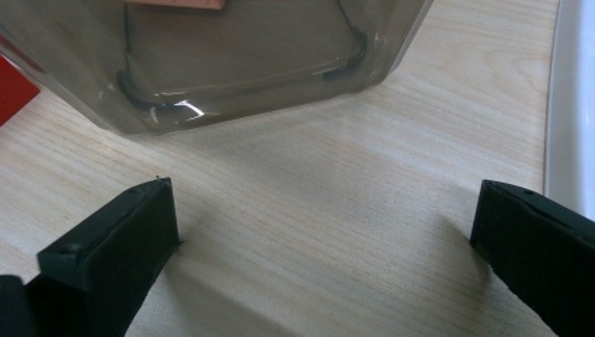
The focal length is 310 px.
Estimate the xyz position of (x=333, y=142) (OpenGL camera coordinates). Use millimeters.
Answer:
(13, 9, -114)

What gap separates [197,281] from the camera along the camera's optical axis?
0.091 metres

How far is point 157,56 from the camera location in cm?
13.1

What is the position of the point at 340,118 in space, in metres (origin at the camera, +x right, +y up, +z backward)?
(0.017, 0.019, -0.119)

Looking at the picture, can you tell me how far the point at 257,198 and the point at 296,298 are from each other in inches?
1.34

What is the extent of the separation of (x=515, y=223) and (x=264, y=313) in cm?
6.9

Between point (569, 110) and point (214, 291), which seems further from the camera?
point (569, 110)

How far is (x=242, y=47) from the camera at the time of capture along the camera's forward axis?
0.134 metres

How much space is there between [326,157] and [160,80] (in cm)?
7.6

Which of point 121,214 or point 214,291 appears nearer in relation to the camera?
point 121,214

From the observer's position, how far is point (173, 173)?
0.108 meters

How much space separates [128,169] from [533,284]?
12.3 centimetres

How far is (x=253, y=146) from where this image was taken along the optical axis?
11.3 centimetres

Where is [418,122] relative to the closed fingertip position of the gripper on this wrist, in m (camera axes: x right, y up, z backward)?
(0.038, 0.024, -0.005)

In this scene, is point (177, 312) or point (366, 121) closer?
point (177, 312)

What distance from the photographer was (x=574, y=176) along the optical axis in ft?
0.334

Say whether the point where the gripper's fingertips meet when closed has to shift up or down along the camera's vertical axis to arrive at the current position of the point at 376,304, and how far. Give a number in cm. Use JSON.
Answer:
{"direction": "down", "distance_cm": 3.3}

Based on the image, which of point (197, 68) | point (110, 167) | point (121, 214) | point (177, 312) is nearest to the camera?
point (121, 214)

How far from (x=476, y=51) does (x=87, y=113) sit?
0.161 metres

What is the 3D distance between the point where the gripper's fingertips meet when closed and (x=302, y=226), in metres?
0.020

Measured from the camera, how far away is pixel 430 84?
127 mm

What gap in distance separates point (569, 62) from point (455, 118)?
0.193ft

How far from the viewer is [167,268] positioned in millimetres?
93

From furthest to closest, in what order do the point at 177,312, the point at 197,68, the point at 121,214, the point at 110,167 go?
the point at 197,68
the point at 110,167
the point at 177,312
the point at 121,214

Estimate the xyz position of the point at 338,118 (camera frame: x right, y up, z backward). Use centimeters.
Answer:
(1.6, 1.9, -11.9)

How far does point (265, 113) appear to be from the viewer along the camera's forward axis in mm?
120

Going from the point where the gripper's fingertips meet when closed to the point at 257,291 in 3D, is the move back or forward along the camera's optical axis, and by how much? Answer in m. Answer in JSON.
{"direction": "back", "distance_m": 0.022}
